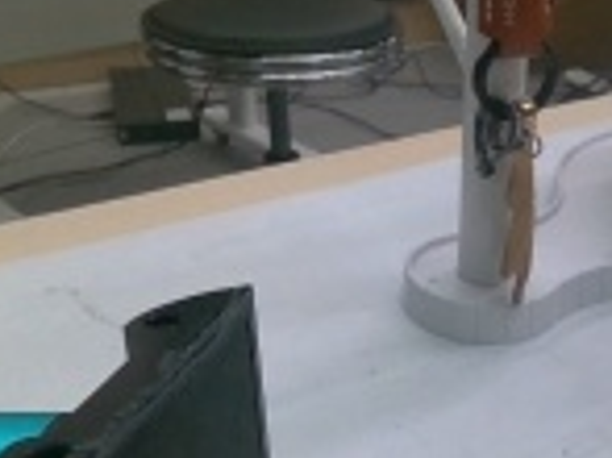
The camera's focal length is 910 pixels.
Q1. If I drew a straight line from the dark clasp @ (x=505, y=93) to the thin white branching post @ (x=489, y=197), how long would it be?
(A) 1 cm (B) 4 cm (C) 2 cm
A1. (B) 4 cm

Q2. How far off is the dark clasp @ (x=505, y=93) from whoever took this picture?
(A) 29 cm (B) 132 cm (C) 62 cm
A2. (A) 29 cm

Q3. So how much further back is the spot at (x=64, y=256) than the thin white branching post @ (x=489, y=197), then?
(A) 7 cm (B) 4 cm
A3. (A) 7 cm

Q4. Would the spot at (x=297, y=126) be farther from the viewpoint than the spot at (x=593, y=239)?
(A) Yes (B) No
A4. (A) Yes

Q5. depth of the spot at (x=397, y=293)
(A) 17 cm (B) 68 cm (C) 134 cm (D) 34 cm
A5. (D) 34 cm

Q6. Which has the larger distance to the camera, the spot at (x=118, y=43) or the spot at (x=106, y=339)?
(A) the spot at (x=118, y=43) (B) the spot at (x=106, y=339)
A6. (A) the spot at (x=118, y=43)

Q7. What's the distance from my viewpoint to the spot at (x=376, y=372)?
(A) 30 cm (B) 43 cm
A7. (A) 30 cm

Q8. In the actual world, the spot at (x=106, y=339) is how far from the spot at (x=397, y=293)?
(A) 10 cm (B) 3 cm (C) 5 cm
A8. (A) 10 cm

